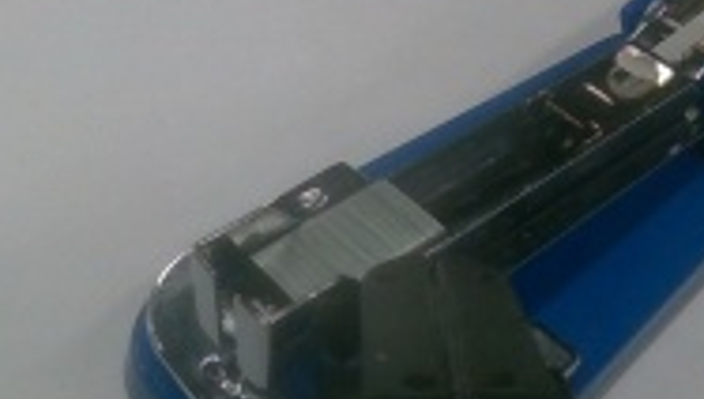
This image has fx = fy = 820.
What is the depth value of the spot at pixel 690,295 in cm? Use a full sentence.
The estimated depth of the spot at pixel 690,295 from the camera is 14.4cm.
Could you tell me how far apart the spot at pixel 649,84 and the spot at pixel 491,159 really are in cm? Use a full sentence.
The real-world distance between the spot at pixel 649,84 and the spot at pixel 491,159 is approximately 4.3cm.
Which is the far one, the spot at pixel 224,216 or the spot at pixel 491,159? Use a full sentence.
Of the two, the spot at pixel 224,216 and the spot at pixel 491,159, the farther is the spot at pixel 224,216.
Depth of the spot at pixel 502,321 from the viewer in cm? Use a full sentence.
The range from the camera to the spot at pixel 502,321 is 8.4cm.
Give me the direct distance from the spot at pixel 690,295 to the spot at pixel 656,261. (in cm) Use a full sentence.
The distance separating the spot at pixel 690,295 and the spot at pixel 656,261 is roughly 1.3cm.
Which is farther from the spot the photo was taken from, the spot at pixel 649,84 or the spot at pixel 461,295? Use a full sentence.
Of the two, the spot at pixel 649,84 and the spot at pixel 461,295, the farther is the spot at pixel 649,84.
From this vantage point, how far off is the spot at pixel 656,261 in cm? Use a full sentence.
The z-distance from the camera to the spot at pixel 656,261 is 13.8cm.
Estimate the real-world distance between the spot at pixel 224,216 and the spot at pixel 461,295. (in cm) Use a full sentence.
The actual distance between the spot at pixel 224,216 and the spot at pixel 461,295 is close to 7.5cm.
